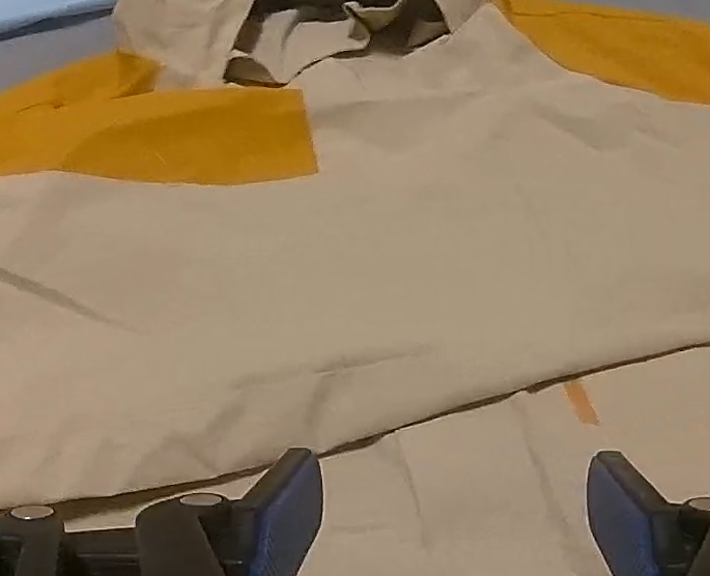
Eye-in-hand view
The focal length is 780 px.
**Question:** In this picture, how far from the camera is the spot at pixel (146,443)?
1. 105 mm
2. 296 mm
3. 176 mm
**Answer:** 2

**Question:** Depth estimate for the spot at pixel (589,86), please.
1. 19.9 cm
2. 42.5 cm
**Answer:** 2

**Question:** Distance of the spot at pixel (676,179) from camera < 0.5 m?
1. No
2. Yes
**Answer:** 2

